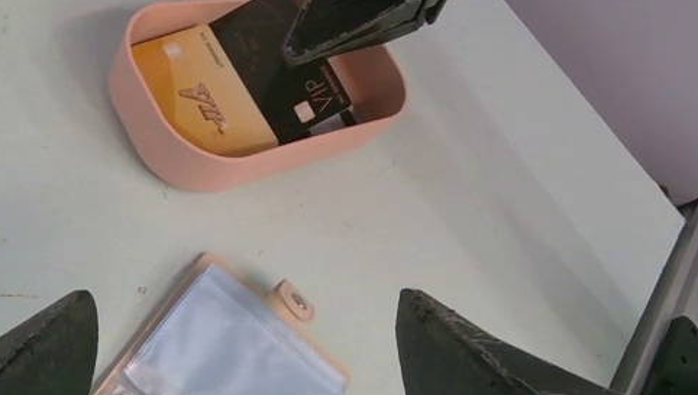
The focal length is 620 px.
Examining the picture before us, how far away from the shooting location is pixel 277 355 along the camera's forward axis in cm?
30.5

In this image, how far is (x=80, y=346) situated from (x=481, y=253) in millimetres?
365

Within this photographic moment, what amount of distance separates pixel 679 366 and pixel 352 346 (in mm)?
301

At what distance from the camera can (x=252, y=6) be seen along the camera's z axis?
377 mm

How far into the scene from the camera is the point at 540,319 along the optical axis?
464 millimetres

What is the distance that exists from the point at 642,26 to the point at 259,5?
18.54 inches

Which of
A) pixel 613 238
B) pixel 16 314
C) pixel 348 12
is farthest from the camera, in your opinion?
pixel 613 238

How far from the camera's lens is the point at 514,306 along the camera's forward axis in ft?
1.487

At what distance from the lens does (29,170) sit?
0.282 m

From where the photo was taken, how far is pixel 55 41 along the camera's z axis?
0.327 metres

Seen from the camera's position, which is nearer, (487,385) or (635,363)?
(487,385)

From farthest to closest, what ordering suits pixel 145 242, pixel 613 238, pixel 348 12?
pixel 613 238 > pixel 348 12 > pixel 145 242

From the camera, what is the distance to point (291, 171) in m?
0.386

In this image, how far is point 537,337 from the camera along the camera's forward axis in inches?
17.78

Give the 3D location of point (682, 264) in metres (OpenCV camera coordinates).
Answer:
(0.303, 0.063, 0.623)

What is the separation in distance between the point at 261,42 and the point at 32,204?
0.557 ft

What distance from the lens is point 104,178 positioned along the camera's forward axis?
30.5cm

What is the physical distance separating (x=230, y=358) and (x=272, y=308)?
1.60 inches

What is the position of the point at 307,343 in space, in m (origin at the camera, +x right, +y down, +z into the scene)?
(-0.022, 0.075, 0.318)

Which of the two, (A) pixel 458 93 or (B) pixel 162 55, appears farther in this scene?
(A) pixel 458 93

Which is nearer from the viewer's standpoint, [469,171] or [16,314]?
[16,314]

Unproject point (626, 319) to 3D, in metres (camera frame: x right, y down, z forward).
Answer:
(0.217, 0.098, 0.528)

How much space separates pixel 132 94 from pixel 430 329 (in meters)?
0.235
